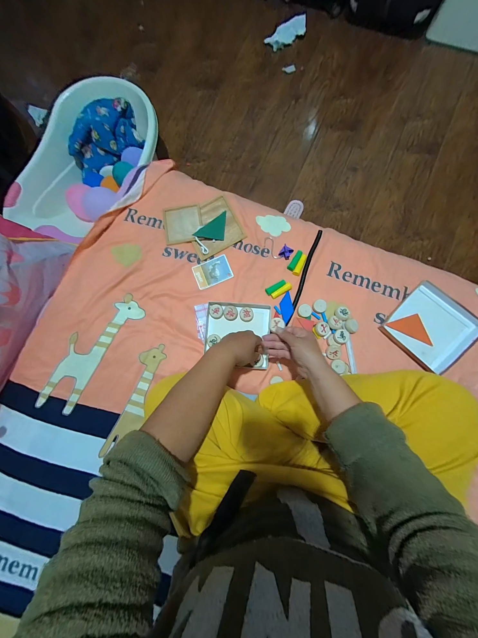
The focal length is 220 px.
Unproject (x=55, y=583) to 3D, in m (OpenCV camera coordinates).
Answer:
(-0.150, 0.215, 0.179)

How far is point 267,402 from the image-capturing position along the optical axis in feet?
1.67

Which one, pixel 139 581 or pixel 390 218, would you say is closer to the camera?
pixel 139 581

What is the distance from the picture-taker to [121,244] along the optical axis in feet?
2.02

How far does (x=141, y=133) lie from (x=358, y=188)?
111.9 cm

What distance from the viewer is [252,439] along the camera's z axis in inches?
15.25

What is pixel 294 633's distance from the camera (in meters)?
0.20

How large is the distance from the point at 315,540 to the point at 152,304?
57.2cm

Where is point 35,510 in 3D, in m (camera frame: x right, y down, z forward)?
(-0.518, 0.487, 0.559)

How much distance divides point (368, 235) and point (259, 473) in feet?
3.76

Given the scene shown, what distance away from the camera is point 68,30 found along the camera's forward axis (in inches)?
48.92

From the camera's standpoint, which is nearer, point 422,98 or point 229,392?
point 229,392

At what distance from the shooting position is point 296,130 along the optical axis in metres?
1.17

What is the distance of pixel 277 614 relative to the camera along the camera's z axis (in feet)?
0.71

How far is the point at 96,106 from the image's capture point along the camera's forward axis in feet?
3.23

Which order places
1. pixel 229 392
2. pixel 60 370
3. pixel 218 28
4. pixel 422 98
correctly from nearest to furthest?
pixel 229 392, pixel 60 370, pixel 422 98, pixel 218 28

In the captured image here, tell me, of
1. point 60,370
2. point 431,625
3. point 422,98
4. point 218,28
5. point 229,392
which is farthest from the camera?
point 218,28

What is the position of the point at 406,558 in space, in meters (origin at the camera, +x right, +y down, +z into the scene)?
(0.181, 0.259, 0.238)

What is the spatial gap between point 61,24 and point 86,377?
2010 mm

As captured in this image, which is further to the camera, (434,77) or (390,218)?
(434,77)

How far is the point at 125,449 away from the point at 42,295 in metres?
0.62

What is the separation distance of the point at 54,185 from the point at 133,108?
51.3cm

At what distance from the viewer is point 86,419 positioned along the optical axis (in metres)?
0.56
